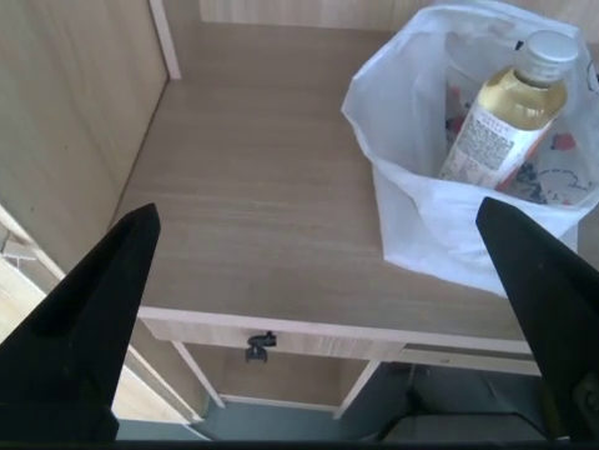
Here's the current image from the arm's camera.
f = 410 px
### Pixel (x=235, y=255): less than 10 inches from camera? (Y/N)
N.

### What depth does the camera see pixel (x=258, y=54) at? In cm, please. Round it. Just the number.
57

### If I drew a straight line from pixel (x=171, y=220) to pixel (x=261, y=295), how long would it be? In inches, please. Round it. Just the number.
5

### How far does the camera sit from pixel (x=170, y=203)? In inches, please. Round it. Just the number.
17

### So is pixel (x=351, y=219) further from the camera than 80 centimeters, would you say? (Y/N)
N.

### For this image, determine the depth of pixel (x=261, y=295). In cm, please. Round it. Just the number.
37

